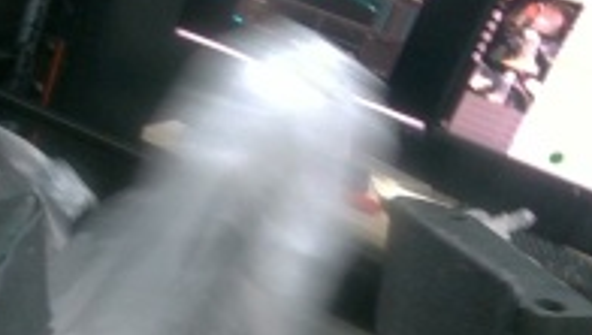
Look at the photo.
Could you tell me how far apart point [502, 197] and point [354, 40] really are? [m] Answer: 0.554 m.
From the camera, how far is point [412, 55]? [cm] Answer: 151.0 cm.
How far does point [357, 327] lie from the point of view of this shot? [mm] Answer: 1661 mm.
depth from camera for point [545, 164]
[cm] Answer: 145.3 cm.
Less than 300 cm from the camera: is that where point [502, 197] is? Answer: Yep.
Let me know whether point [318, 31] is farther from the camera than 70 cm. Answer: Yep.
